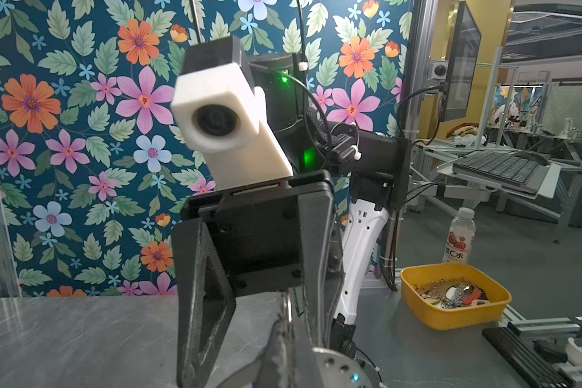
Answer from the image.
So which is further, the yellow bowl or the bottle?
the bottle
What does the yellow bowl measure across? Measure in inches.
roughly 10.3 inches
Measure the yellow bowl at pixel (440, 319) to the bottle at pixel (462, 226), straight line. Measure in inches.
roughly 12.1 inches
